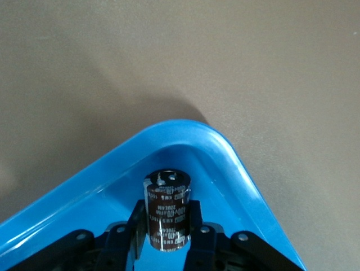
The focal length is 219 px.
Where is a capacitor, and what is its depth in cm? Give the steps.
Position in the image: (166, 209)
Edges: (167, 168), (167, 251)
Span in the image = 251 - 168 = 83 px
True span: about 5.2 cm
Distance = focal length * true span / span in the image = 219 * 5.2 / 83 = 13.7 cm
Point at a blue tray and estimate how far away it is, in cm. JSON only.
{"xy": [225, 153], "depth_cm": 12.3}
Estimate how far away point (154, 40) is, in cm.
13.1
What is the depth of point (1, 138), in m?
0.143
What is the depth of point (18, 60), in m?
0.129
